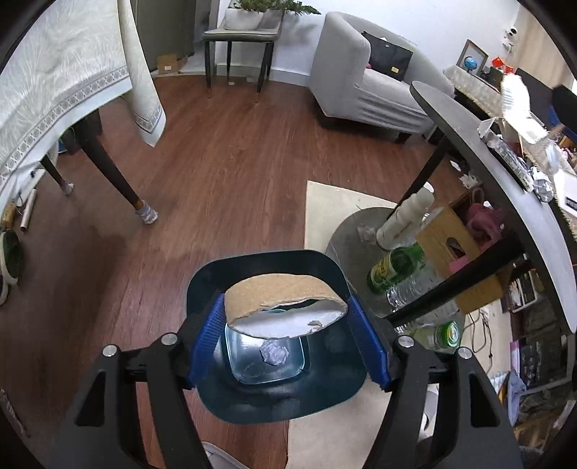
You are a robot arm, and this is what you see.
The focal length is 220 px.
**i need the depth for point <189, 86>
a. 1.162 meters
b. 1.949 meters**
a

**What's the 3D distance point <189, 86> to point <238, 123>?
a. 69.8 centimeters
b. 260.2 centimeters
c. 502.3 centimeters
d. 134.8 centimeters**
a

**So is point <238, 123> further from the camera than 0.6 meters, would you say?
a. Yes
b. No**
a

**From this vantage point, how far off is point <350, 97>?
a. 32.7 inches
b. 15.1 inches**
a

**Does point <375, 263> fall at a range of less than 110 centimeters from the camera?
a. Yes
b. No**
a

